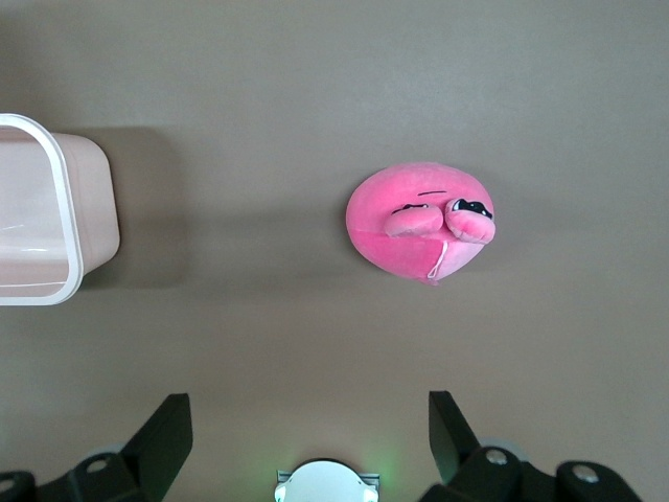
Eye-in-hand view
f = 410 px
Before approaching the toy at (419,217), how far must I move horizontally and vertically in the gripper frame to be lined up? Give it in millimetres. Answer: In gripper coordinates, pointing the fingers straight at the toy at (419,217) calls for a shift of 97 mm to the right and 67 mm up.
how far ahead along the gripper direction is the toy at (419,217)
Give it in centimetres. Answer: Around 25.6 cm forward.
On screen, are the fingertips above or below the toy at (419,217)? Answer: In the photo, the fingertips are below the toy at (419,217).
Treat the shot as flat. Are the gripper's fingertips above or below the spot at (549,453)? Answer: In the shot, the gripper's fingertips are above the spot at (549,453).
